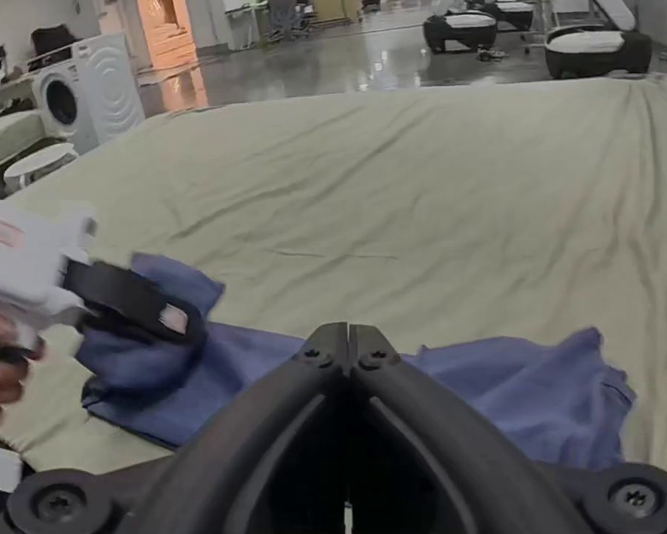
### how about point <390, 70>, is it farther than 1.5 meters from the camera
yes

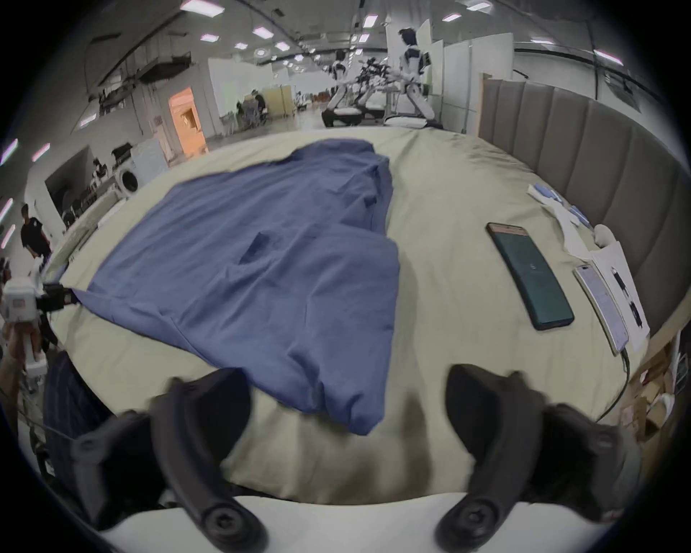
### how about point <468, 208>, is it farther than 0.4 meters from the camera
no

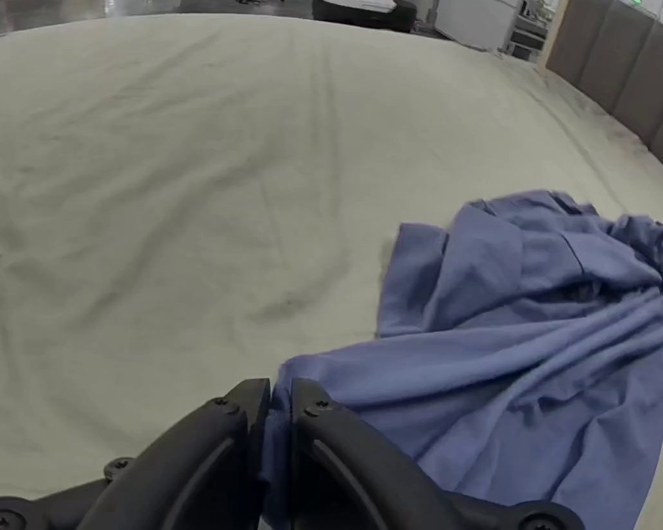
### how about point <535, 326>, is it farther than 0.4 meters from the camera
no

